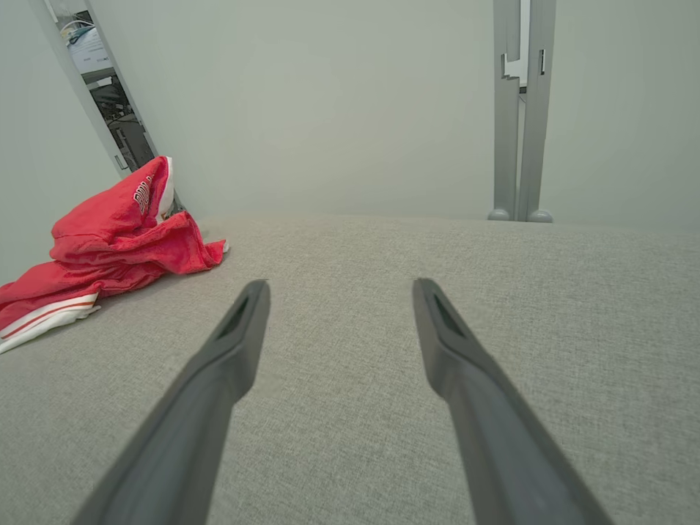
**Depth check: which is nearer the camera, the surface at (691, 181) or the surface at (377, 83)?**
The surface at (691, 181).

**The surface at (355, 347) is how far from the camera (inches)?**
Around 11.1 inches.

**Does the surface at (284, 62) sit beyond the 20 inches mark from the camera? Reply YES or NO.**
YES.

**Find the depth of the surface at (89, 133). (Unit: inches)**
Around 30.4 inches.

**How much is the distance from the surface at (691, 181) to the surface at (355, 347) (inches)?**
Around 23.3 inches.

